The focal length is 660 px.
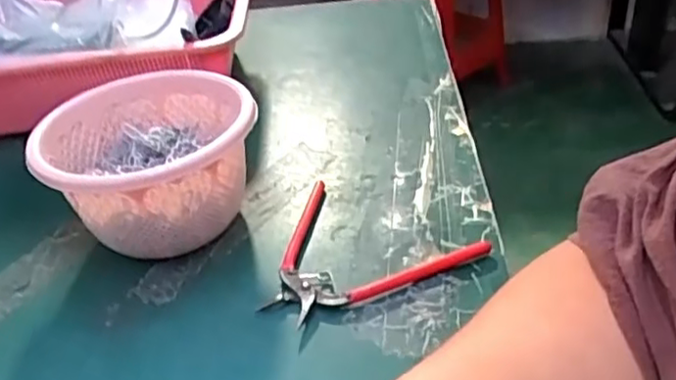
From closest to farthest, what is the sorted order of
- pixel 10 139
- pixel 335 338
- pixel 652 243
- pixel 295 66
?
pixel 652 243 → pixel 335 338 → pixel 10 139 → pixel 295 66

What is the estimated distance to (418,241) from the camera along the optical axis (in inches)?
17.44

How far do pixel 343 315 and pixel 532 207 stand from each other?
1.399m

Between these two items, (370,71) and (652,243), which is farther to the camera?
(370,71)

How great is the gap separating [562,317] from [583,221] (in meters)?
0.052

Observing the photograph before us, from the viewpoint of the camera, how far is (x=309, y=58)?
699 mm

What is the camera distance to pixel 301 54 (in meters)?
0.711

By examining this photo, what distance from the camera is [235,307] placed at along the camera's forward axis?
0.410m

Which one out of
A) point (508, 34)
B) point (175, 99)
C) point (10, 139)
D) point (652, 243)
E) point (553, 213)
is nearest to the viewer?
point (652, 243)

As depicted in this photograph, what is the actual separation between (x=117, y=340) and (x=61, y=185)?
9.9 centimetres

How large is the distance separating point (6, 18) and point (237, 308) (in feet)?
1.251

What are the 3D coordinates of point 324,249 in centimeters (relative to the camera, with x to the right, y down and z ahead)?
(-0.9, 4.1, 45.2)

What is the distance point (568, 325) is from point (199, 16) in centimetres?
54.1

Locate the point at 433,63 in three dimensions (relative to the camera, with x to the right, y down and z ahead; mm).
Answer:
(93, -124, 650)

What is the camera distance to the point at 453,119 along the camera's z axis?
1.881ft

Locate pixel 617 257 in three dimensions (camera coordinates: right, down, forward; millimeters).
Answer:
(125, 30, 296)

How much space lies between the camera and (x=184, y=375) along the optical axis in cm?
37.7

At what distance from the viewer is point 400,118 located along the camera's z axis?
1.895ft

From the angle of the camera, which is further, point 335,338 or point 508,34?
point 508,34

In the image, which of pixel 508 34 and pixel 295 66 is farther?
pixel 508 34

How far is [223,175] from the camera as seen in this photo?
427 mm

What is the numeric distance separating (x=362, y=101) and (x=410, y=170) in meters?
0.110

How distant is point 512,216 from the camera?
64.81 inches
